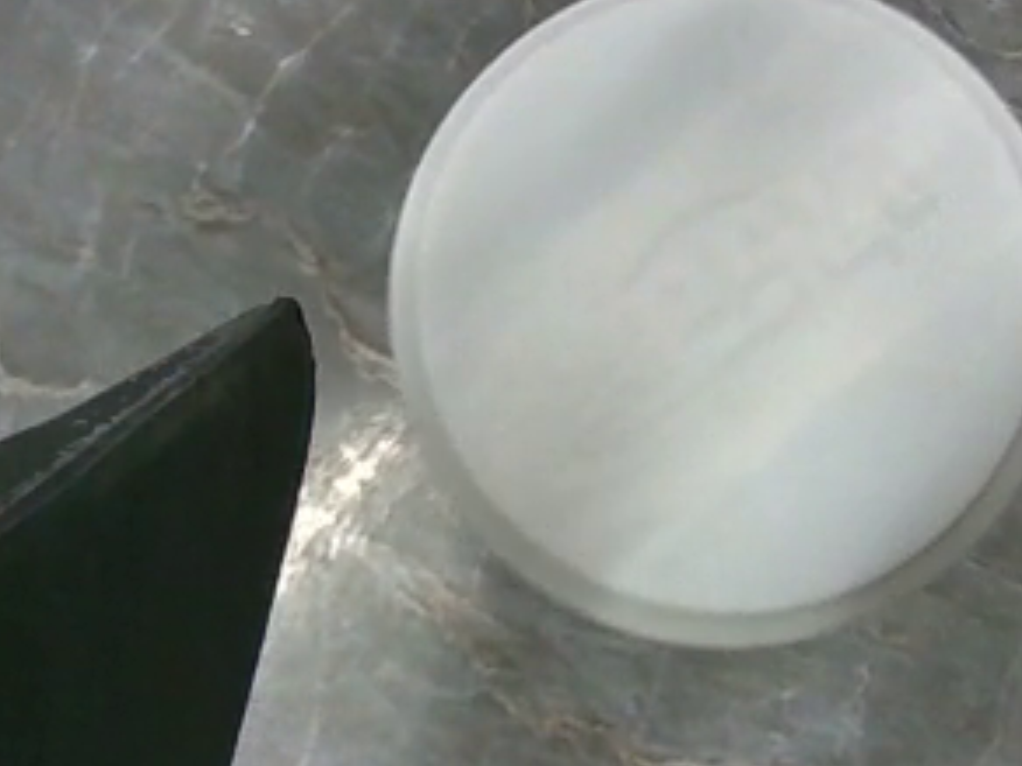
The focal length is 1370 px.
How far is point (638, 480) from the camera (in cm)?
12.6
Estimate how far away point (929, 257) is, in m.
0.129
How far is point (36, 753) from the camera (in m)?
0.090
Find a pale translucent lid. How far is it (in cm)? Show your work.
Location: (733, 281)
Edge pixels: (535, 29), (926, 576)
Apparent size = √((926 - 535)² + (576 - 29)²) = 672 px
True size ≈ 6.5 cm
Depth = focal length · true size / apparent size = 1370 · 6.5 / 672 = 13.3 cm
